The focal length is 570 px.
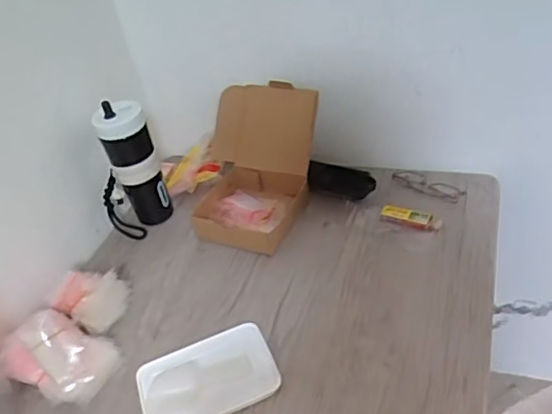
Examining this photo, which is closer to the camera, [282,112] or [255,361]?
[255,361]

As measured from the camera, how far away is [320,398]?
2.453 feet

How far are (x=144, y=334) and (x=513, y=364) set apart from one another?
93.0 cm

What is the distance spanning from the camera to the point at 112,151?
0.962 metres

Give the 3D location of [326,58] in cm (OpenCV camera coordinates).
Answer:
(9.0, -26.3, 101.1)

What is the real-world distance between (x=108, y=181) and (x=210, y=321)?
1.047 feet

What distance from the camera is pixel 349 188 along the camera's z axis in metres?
1.024

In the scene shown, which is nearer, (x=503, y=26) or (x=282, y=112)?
(x=503, y=26)

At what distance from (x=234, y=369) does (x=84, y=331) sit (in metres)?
0.255

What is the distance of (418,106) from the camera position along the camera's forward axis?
39.63 inches

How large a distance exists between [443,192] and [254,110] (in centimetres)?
37.2

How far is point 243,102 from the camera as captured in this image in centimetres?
105.0

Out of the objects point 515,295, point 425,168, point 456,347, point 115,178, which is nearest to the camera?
point 456,347

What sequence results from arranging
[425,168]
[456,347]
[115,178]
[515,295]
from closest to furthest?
[456,347] → [115,178] → [425,168] → [515,295]

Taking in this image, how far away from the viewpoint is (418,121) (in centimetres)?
103.3

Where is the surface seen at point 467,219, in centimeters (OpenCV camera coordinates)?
(33.0, 2.2, 97.9)

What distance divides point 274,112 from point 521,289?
666 millimetres

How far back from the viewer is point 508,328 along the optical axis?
129.9cm

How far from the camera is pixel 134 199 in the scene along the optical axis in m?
1.037

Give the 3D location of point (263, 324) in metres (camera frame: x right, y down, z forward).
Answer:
(-0.018, 0.174, 0.850)

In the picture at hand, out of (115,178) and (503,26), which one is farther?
(115,178)

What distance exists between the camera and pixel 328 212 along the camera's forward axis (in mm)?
1007

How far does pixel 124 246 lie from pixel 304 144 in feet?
1.233
